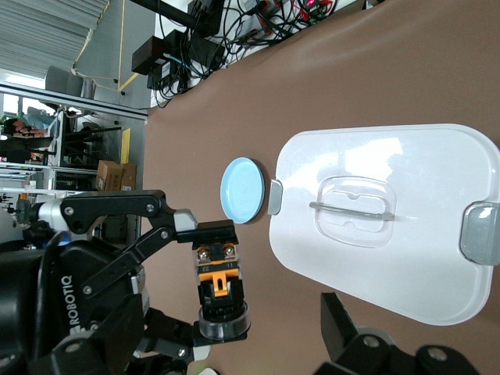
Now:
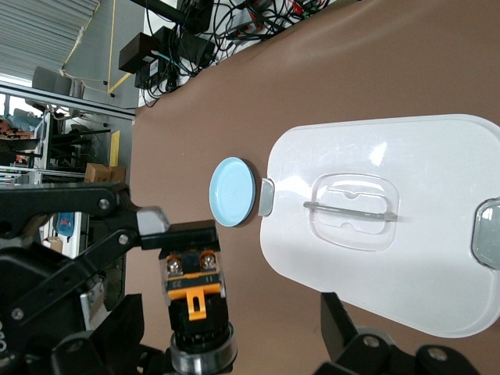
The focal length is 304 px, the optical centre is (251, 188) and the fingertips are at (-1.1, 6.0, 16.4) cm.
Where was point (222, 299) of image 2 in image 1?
[239, 280]
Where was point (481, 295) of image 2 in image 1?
[467, 287]
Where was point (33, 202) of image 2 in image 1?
[98, 207]
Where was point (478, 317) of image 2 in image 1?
[465, 307]
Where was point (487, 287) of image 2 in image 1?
[473, 280]
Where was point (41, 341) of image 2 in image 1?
[102, 311]
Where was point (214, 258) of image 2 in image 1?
[233, 249]
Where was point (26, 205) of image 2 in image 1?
[93, 209]
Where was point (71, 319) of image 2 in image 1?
[124, 295]
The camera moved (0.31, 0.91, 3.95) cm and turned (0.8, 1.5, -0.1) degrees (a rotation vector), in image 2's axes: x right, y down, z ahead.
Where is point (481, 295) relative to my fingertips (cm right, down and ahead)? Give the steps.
Same point in image 1: (467, 287)
Lens distortion: small
Corrected for the turn = (467, 287) rotated by (-0.8, -1.5, 0.1) degrees = (456, 290)
Parallax in x = 456 - 481 = -25 px
Pixels from centre = 456 - 251 = 205 px
Depth = (focal length * move right - pixels from centre * move ahead) / parallax = (304 * 0.31 - 205 * 3.95) / (-25) = (94.24 - 809.75) / (-25) = -715.51 / (-25) = 28.6 cm
Right of the camera ≈ 21.9 cm
Down from the camera ≈ 10.2 cm
Offset = (right, down, depth) - fingertips = (21.9, 10.2, 28.6) - (-1.1, 6.0, 16.4) = (23.0, 4.2, 12.2) cm
Is that point where the fingertips would close? no
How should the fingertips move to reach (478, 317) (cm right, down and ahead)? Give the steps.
Same point in image 1: (465, 307)
Lens distortion: small
Corrected for the turn = (465, 307) rotated by (-0.8, -1.5, 0.1) degrees = (454, 310)
Parallax in x = 454 - 478 = -24 px
Pixels from centre = 454 - 251 = 203 px
Depth = (focal length * move right - pixels from centre * move ahead) / parallax = (304 * 0.31 - 203 * 3.95) / (-24) = (94.24 - 801.85) / (-24) = -707.61 / (-24) = 29.5 cm
Right of the camera ≈ 22.3 cm
Down from the camera ≈ 12.7 cm
Offset = (right, down, depth) - fingertips = (22.3, 12.7, 29.5) - (-1.1, 6.0, 16.4) = (23.4, 6.7, 13.1) cm
Is that point where the fingertips would close? no
